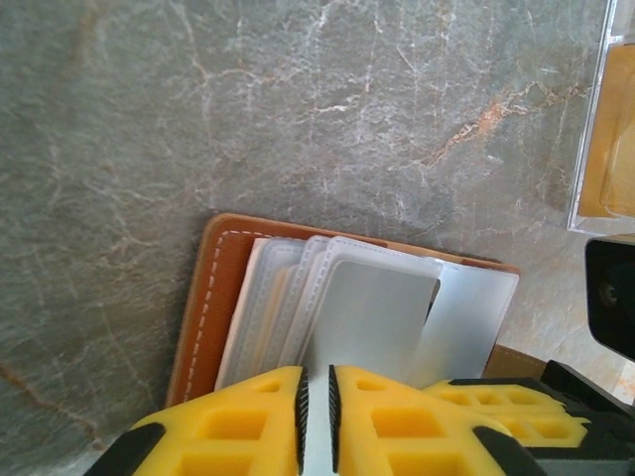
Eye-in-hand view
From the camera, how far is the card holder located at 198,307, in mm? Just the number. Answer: 81
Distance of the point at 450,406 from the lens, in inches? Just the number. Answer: 2.7
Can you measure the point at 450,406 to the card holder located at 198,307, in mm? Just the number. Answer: 52
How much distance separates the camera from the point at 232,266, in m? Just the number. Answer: 0.082
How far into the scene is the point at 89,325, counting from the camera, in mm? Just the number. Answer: 73
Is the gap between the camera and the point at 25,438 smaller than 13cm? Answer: yep
